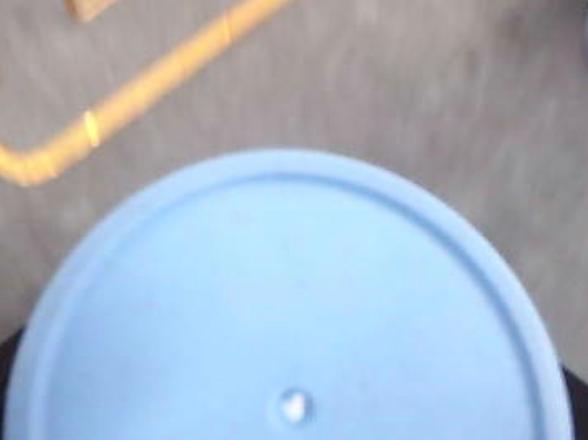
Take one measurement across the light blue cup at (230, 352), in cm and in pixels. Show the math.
True span: about 5.4 cm
Edge pixels: (19, 352), (554, 352)
Span in the image = 554 - 19 = 535 px
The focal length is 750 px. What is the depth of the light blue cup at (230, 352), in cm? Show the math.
Depth = focal length * true span / span in the image = 750 * 5.4 / 535 = 7.6 cm
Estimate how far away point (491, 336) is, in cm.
7.9
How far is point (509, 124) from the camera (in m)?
0.26
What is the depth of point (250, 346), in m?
0.08
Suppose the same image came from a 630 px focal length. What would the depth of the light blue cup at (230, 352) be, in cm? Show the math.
Depth = focal length * true span / span in the image = 630 * 5.4 / 535 = 6.4 cm
